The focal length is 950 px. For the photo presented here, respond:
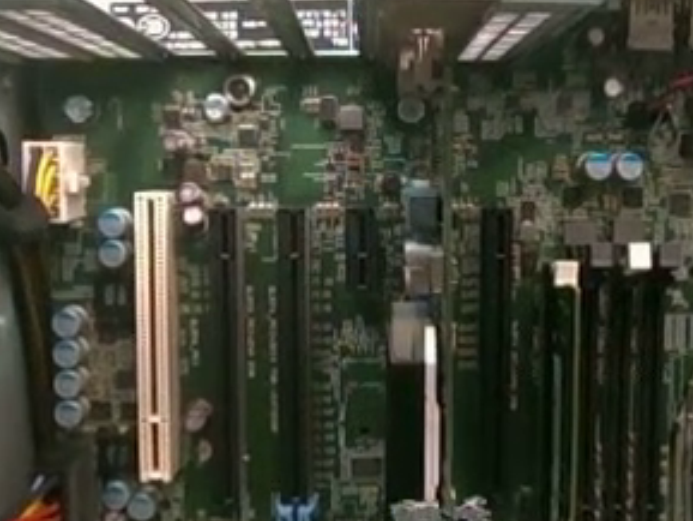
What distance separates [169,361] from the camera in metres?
0.282

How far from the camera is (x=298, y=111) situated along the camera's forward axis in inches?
11.28

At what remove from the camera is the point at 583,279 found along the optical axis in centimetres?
27.5

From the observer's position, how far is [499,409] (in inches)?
11.42

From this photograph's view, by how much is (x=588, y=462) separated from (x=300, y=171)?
0.412 feet

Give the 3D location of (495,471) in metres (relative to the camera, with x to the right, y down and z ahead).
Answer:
(0.046, 0.065, 0.291)

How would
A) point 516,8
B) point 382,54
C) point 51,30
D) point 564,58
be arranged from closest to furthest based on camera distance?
1. point 516,8
2. point 51,30
3. point 382,54
4. point 564,58

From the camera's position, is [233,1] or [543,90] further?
[543,90]

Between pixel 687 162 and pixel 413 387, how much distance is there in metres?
0.125

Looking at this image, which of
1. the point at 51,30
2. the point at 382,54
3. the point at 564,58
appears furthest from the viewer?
the point at 564,58

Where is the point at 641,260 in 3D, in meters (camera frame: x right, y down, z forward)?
(0.085, 0.000, 0.268)

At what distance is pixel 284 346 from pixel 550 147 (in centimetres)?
10.1

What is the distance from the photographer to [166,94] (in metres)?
0.287

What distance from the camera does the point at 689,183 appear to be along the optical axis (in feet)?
0.934

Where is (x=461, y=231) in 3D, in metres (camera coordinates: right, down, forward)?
(0.035, -0.009, 0.287)

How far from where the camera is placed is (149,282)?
0.914 feet

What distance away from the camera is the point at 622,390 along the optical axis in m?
0.287

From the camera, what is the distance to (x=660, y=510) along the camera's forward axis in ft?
0.954

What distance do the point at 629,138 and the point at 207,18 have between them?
0.456ft

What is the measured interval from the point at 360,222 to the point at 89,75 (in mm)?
93

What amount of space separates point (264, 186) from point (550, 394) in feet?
0.355
